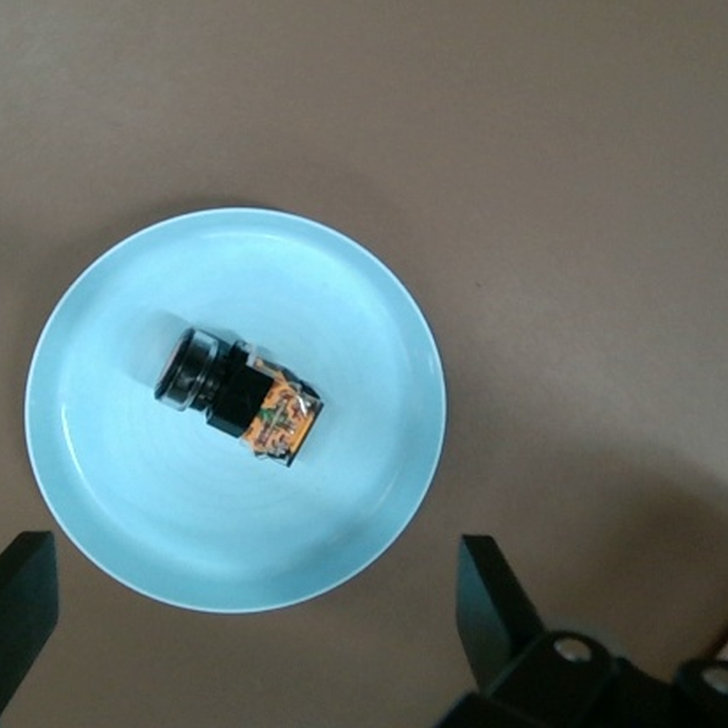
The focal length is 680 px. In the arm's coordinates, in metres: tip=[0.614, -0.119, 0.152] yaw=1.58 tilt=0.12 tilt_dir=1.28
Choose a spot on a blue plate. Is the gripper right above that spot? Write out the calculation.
Blue plate: pixel (201, 524)
Spot straight below the gripper: (240, 423)
Gap right in the picture ~ -0.020 m
Gap up in the picture ~ -0.058 m
Picture right, in the arm's axes = (cos(yaw), sin(yaw)) = (cos(1.58), sin(1.58)) = (-0.009, 1.000)
Picture up, in the arm's axes = (-sin(yaw), cos(yaw)) = (-1.000, -0.009)
Move = gap right * picture right + gap up * picture up = -0.020 * (-0.009, 1.000) + (-0.058) * (-1.000, -0.009) = (0.058, -0.019) m
New position = tip + move = (0.614, -0.119) + (0.058, -0.019) = (0.672, -0.138) m
Length of the move = sqrt(0.058**2 + (-0.019)**2) = 0.061 m
Lined up (within 0.02 m)? 0.061 >= 0.02, so no
